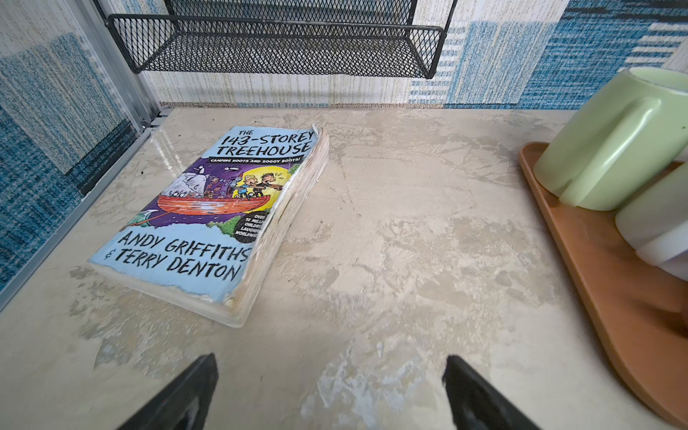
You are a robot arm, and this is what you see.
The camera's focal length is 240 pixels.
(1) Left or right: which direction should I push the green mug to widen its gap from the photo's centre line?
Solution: Right.
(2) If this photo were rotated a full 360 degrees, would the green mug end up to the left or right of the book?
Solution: Right.
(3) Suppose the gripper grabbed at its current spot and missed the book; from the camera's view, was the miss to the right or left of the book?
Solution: Right.
